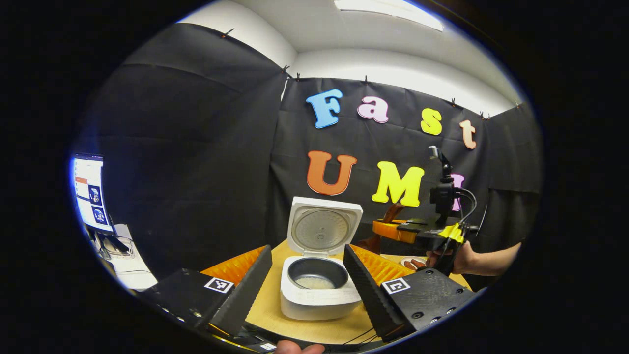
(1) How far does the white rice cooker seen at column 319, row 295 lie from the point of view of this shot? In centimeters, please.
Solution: 26 centimeters
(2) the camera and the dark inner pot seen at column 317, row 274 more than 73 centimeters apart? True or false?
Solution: false
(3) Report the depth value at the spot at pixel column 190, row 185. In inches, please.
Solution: 22 inches
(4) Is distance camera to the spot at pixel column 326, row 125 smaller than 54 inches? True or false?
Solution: true
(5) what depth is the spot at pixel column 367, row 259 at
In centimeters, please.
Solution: 11 centimeters
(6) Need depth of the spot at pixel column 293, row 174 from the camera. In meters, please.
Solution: 1.00 meters
